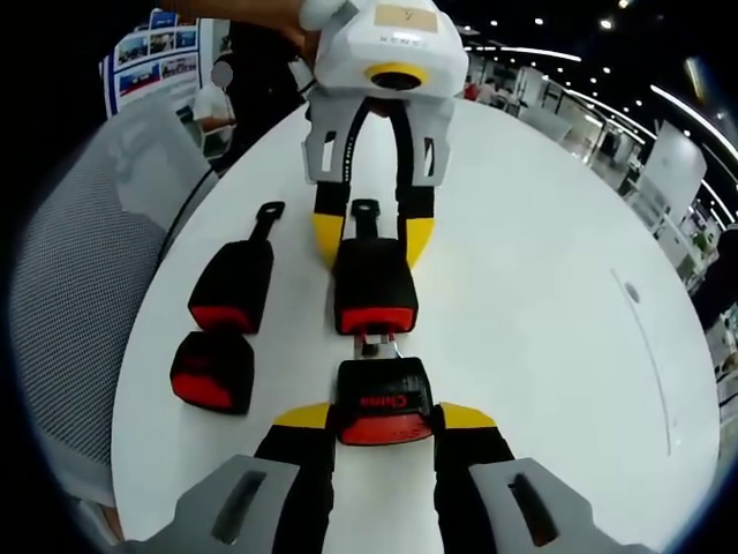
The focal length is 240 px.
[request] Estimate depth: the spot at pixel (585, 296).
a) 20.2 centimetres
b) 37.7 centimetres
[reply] a
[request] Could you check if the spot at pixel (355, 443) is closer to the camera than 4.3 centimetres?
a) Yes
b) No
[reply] b
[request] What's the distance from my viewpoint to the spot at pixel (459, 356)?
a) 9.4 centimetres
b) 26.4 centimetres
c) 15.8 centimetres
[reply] c
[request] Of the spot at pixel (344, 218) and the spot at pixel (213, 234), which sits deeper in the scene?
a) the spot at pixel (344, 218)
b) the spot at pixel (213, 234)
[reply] b
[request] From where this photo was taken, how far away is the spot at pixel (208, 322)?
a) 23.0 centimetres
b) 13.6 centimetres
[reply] b
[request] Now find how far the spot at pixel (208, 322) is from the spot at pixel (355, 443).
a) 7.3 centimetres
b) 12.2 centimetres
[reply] b
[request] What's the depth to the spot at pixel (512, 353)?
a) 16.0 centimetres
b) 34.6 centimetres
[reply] a
